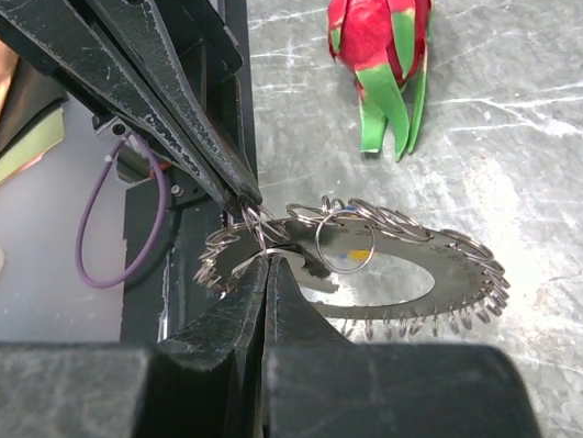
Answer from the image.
- What is the true 3D distance from the spot at pixel (34, 6) to the spot at pixel (556, 300)?
a) 1391 millimeters b) 328 millimeters c) 159 millimeters d) 675 millimeters
- b)
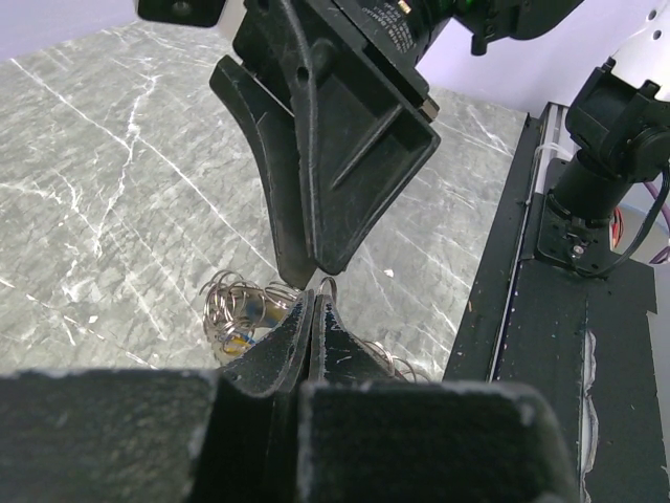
- What is the true 3D distance from the spot at pixel (541, 96) to the spot at pixel (286, 201)?
a) 1363 millimeters b) 138 millimeters c) 635 millimeters d) 296 millimeters
- c)
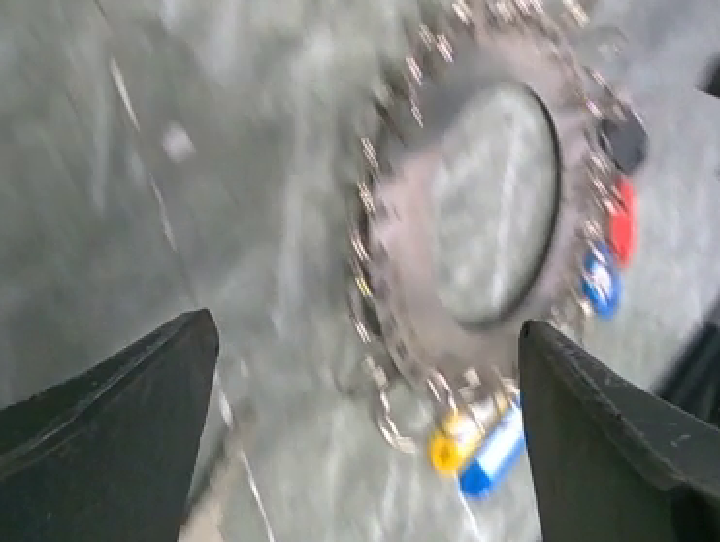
- What is the true 3D distance from the spot at pixel (474, 410) to the spot at pixel (416, 74)?
a) 64 millimeters b) 15 millimeters c) 132 millimeters d) 31 millimeters
- c)
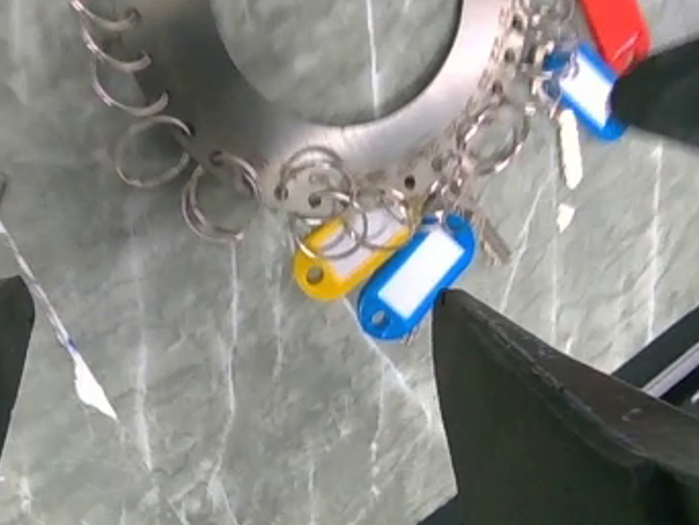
- What is the true 3D distance from the spot at pixel (567, 329) to the spot at pixel (364, 199)?
a) 497 millimeters b) 108 millimeters c) 231 millimeters d) 1066 millimeters
- b)
